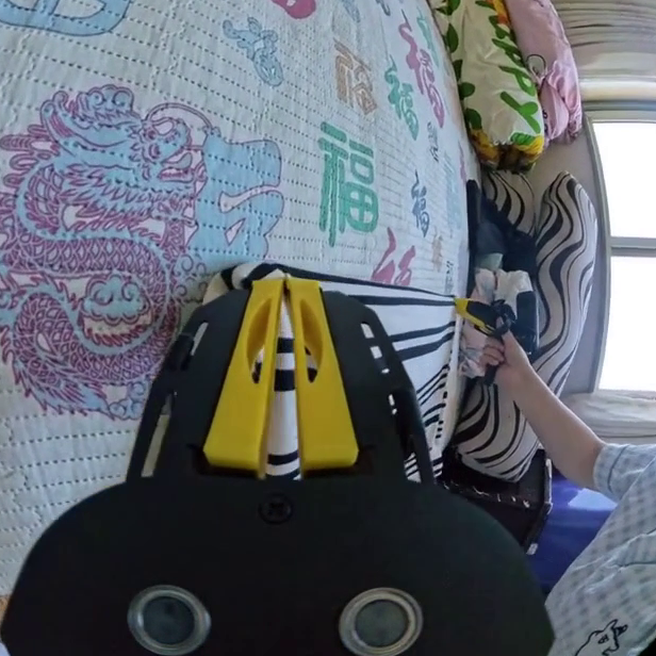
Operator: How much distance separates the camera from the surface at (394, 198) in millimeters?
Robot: Around 318 millimetres.
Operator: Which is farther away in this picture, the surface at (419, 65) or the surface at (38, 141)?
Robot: The surface at (419, 65).
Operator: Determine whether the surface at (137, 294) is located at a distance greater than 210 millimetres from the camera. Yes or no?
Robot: No.
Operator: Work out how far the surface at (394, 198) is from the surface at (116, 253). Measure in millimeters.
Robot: Around 295 millimetres.
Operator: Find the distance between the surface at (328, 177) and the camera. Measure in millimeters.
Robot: Around 228 millimetres.
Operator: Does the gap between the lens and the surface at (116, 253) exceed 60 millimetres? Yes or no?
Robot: Yes.
